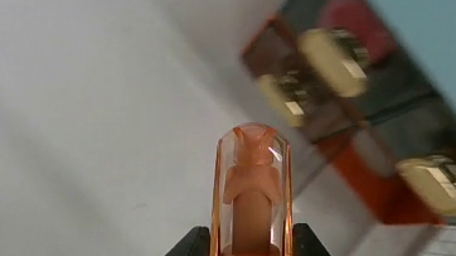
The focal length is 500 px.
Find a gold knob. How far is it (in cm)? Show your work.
Location: (338, 69)
Edges: (304, 33), (361, 92)
Size in pixels = √((361 - 304)² + (92 - 33)²) = 82 px
True size ≈ 4.0 cm
Distance from the camera = focal length × true size / size in pixels = 500 × 4.0 / 82 = 24.4 cm
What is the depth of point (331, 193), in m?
0.36
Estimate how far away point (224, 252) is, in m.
0.13
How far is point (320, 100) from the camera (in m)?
0.29
